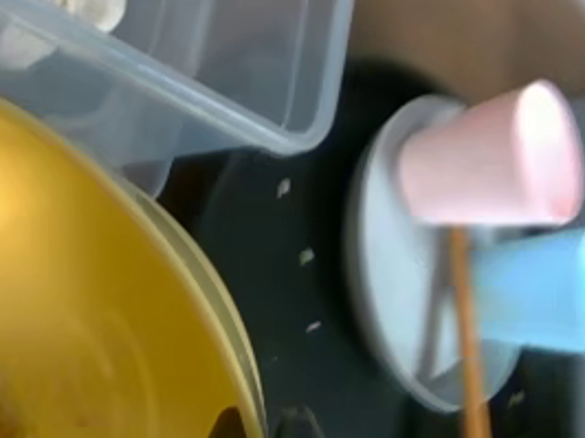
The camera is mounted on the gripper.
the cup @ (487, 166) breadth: 6.4 cm
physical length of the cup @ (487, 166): 10.2 cm
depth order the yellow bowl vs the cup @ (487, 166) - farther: The cup
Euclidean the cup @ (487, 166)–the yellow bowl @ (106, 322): 29.0 cm
